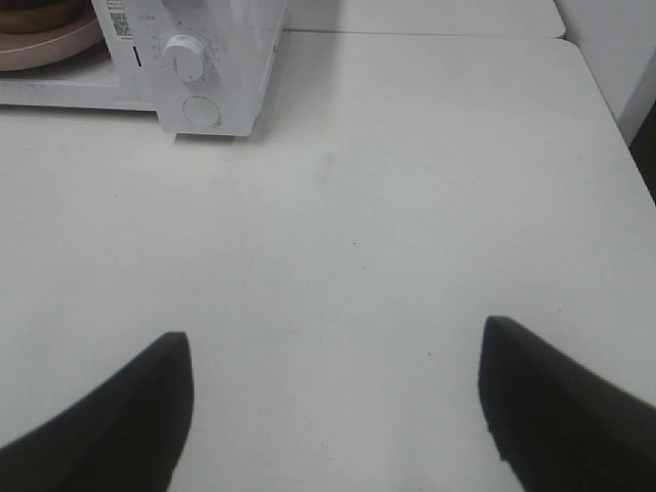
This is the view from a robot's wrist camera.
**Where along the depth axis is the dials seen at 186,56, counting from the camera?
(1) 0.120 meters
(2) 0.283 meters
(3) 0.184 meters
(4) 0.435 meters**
(4)

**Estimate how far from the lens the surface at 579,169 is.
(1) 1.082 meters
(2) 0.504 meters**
(2)

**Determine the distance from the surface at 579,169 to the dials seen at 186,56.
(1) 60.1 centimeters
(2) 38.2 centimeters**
(2)

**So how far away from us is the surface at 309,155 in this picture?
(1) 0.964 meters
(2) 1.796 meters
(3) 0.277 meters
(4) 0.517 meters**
(4)

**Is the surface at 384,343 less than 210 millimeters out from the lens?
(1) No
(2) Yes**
(1)

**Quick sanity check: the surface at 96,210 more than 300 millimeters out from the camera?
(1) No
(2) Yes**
(2)

